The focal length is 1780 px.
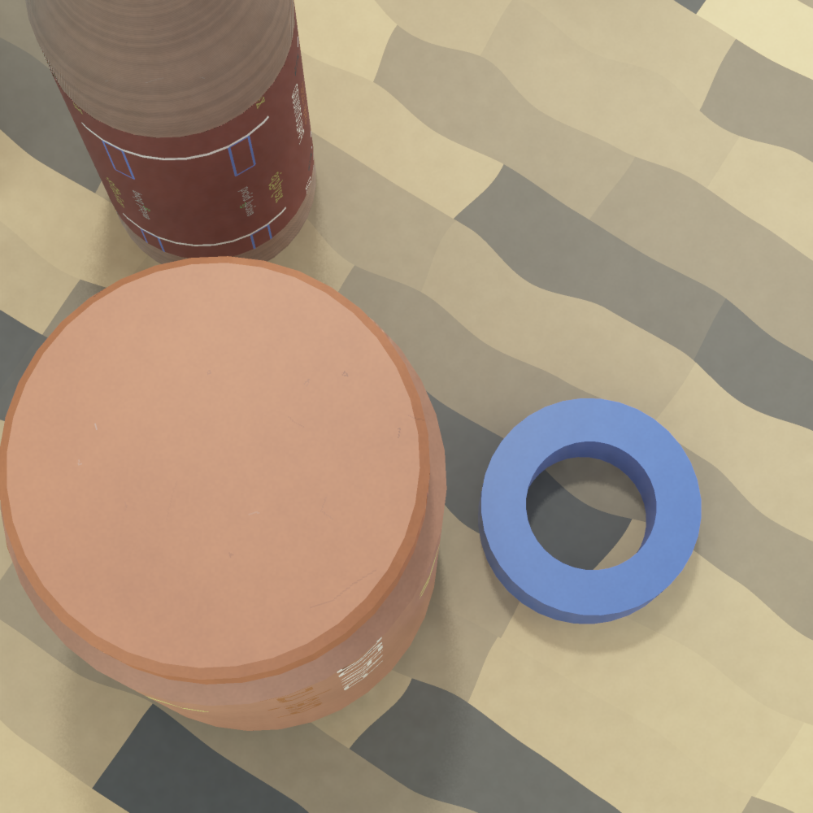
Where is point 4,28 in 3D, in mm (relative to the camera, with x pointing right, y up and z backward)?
(-110, 103, -484)

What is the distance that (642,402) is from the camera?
0.461m

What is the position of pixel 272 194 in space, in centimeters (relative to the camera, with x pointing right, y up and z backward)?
(-3.2, 5.1, -42.9)

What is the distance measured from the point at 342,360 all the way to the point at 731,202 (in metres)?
0.170

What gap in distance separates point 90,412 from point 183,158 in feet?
0.238

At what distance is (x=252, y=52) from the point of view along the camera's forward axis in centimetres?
35.8

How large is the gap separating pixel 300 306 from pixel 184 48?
0.182 feet

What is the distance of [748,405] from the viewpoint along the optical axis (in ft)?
1.511

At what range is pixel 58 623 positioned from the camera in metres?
0.348

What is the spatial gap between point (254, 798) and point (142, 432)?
0.135 metres

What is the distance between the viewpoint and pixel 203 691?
345mm

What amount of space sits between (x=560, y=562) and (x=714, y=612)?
46 millimetres

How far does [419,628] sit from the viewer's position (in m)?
0.440

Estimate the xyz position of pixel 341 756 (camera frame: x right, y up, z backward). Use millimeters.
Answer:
(-16, -87, -440)

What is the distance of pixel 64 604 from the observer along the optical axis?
0.331m

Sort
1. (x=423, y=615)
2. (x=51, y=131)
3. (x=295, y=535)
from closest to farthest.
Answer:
(x=295, y=535) < (x=423, y=615) < (x=51, y=131)

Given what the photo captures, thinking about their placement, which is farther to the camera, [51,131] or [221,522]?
[51,131]

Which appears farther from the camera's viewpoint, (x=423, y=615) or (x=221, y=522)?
(x=423, y=615)

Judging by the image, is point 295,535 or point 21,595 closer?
point 295,535

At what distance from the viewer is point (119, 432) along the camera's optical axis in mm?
339

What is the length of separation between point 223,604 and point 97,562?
0.98 inches

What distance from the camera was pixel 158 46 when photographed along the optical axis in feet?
1.134

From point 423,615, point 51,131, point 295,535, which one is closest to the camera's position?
point 295,535
